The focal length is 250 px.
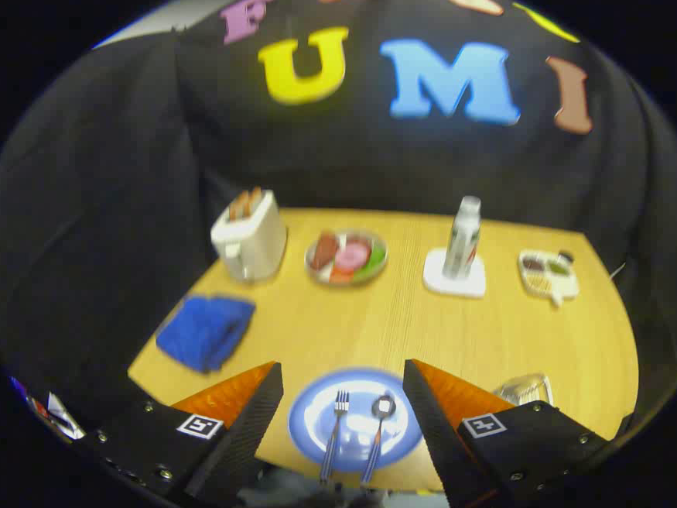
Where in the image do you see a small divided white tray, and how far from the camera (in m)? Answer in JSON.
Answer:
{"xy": [548, 275], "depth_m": 0.505}

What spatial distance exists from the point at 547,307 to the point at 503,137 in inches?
21.27

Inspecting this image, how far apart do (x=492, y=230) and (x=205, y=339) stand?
888 mm

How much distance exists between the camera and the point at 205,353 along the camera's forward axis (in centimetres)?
42.0

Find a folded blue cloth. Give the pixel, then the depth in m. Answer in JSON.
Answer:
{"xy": [206, 331], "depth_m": 0.446}

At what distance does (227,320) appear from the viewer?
18.72 inches

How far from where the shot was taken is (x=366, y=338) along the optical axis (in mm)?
480

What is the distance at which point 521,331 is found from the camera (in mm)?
401

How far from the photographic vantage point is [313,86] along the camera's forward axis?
613 mm

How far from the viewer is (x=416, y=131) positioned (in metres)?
0.63

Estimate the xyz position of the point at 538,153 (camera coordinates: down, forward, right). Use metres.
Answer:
(-0.356, 0.518, 0.582)

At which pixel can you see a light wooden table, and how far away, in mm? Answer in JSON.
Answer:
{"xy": [404, 328], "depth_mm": 485}

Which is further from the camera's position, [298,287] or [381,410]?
[298,287]

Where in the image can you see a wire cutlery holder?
(525, 388)

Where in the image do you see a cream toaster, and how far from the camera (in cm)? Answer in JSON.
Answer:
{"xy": [249, 237], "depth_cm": 56.3}

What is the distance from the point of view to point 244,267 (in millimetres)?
604

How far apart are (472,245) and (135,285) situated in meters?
1.18

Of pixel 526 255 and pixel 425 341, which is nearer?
pixel 425 341

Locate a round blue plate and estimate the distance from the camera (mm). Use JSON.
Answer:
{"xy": [314, 424], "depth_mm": 312}

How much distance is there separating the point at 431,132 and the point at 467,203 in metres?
0.33

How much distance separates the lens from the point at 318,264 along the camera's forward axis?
640mm

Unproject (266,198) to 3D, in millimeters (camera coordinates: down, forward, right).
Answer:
(-173, 654, -195)

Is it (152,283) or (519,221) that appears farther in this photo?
(152,283)
